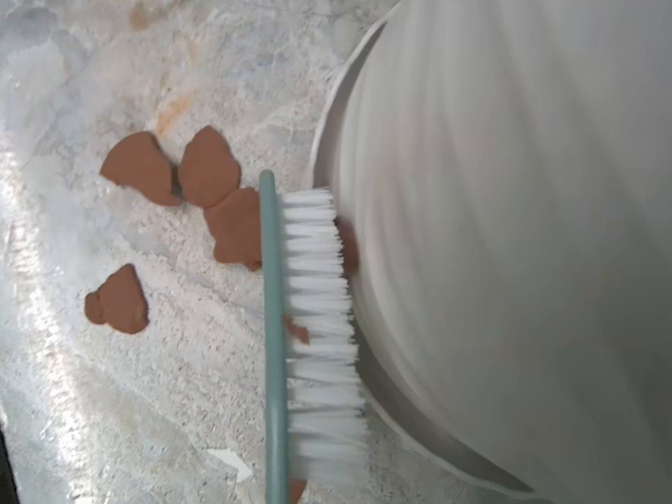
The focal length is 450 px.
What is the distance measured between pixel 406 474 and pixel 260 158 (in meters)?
0.147

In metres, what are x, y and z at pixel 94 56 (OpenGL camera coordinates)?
(-0.097, 0.073, -0.171)

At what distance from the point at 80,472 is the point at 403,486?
0.142 meters

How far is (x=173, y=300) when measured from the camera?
0.181m

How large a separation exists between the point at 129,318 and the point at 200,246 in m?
0.041

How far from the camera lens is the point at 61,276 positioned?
0.552 feet

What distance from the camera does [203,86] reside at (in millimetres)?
183

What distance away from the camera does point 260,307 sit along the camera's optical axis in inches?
7.49

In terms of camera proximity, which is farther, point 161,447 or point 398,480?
point 398,480

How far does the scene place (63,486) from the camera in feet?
0.555

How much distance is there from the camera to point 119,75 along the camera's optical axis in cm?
17.4

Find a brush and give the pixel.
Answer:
[276,364]

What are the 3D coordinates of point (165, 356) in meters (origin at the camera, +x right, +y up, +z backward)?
(-0.072, -0.041, -0.179)

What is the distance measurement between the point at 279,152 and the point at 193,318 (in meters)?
0.075

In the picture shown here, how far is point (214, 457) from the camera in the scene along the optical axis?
18.5cm

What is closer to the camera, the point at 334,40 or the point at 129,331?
the point at 129,331

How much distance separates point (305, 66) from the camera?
195mm
